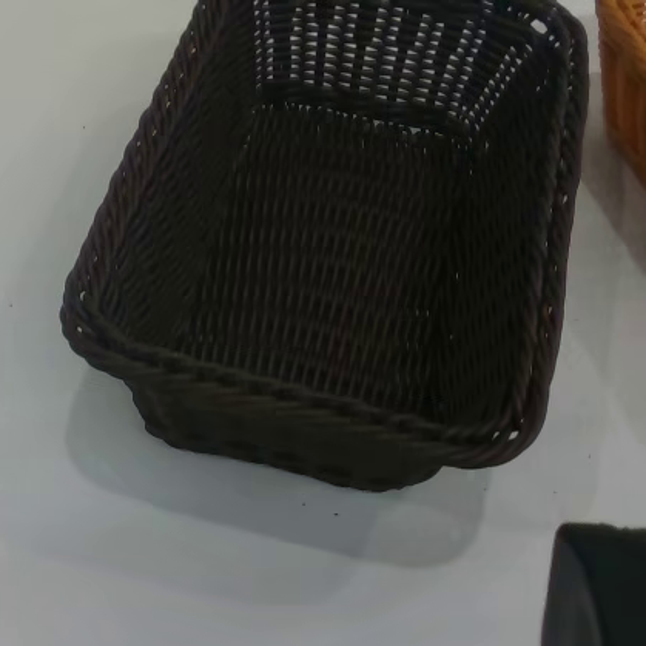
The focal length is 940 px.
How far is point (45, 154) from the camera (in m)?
0.576
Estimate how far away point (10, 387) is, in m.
0.481
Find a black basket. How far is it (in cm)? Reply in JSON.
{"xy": [350, 245], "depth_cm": 53.3}
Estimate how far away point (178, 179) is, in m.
0.469
